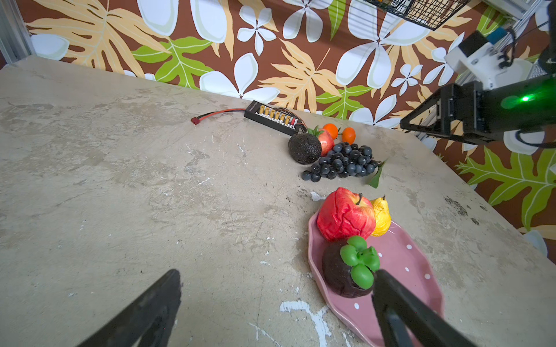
**Question:** Splitting the photo into two halves along a vertical line through the gripper, is the avocado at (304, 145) found in the left or right part? Return JSON.
**Answer:** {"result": "right"}

**Question:** Scrolling through this picture from its lower end, which of the avocado or the red apple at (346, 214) do you come across first? Return JSON.
**Answer:** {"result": "the red apple"}

**Question:** Which of the red apple or the avocado would a ball rolled straight from the camera at constant speed hit first, if aimed at each in turn? Return JSON.
**Answer:** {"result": "the red apple"}

